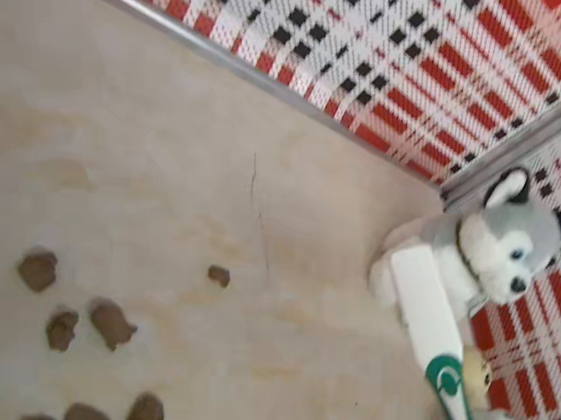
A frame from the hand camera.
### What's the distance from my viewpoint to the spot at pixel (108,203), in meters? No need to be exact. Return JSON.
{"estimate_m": 0.42}

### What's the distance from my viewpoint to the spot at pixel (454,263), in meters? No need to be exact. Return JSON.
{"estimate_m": 0.48}

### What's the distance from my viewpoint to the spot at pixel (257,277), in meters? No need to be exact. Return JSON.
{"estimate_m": 0.46}

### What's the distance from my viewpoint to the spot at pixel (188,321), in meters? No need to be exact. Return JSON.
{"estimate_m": 0.40}

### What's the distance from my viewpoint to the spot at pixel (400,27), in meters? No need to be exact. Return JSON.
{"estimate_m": 0.59}

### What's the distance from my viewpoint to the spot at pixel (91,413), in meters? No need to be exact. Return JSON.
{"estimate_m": 0.33}

